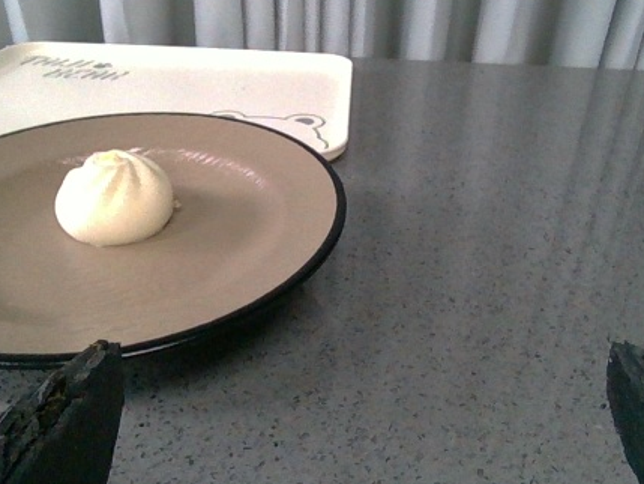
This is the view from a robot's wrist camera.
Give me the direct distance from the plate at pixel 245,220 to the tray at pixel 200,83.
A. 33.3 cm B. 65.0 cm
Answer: A
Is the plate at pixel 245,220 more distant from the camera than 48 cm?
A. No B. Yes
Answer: A
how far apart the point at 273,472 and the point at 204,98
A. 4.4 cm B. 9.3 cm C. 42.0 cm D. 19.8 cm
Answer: C
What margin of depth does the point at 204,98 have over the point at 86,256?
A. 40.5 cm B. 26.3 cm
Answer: B
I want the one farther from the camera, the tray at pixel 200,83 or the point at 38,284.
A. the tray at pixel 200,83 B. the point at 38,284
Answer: A
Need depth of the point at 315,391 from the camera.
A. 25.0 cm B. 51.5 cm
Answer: A
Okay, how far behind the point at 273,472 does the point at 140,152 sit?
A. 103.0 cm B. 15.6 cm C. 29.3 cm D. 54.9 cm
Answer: B
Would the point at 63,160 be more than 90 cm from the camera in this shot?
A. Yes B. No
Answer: B
